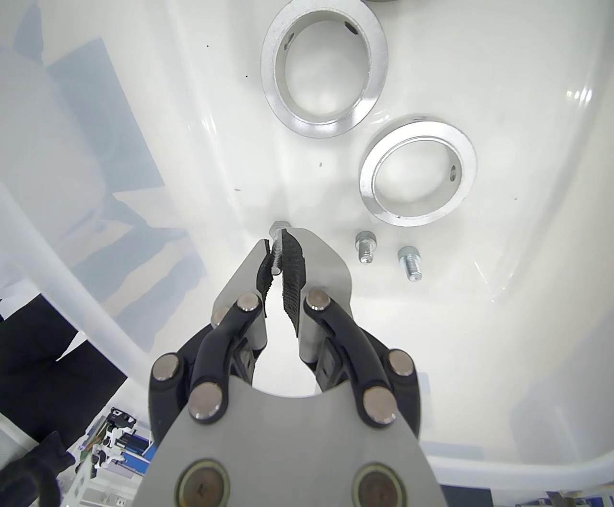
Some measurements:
From the viewpoint of this photo, point column 541, row 316 is 5.7 inches away.
In this image, the depth of point column 104, row 41 is roughly 4.2 inches.
In this photo, of point column 391, row 24 and point column 247, row 88, the one closer to the camera is point column 391, row 24.
The camera is separated from point column 469, row 17 by 3.0 inches.
Point column 469, row 17 lies at a distance from point column 391, row 24 of about 1.1 inches.
